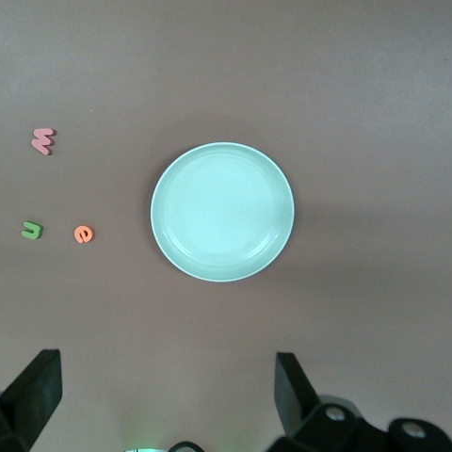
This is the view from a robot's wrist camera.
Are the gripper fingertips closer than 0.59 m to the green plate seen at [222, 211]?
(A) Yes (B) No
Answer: A
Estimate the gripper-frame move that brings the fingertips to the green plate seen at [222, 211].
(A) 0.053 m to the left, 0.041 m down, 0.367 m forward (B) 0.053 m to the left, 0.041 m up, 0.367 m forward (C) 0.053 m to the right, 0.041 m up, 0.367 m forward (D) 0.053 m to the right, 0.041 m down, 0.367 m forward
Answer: C
